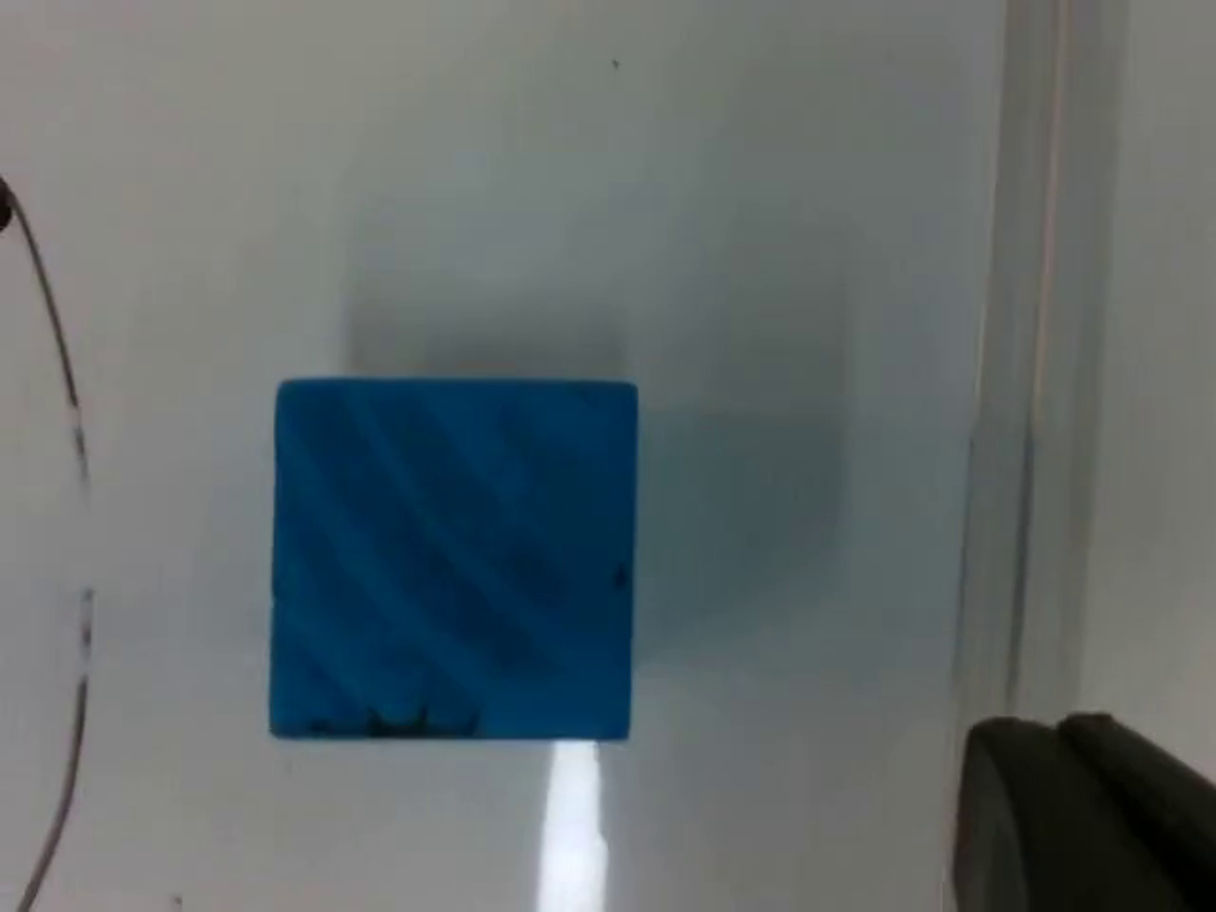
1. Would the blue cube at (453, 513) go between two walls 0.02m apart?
No.
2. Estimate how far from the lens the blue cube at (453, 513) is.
0.156m.
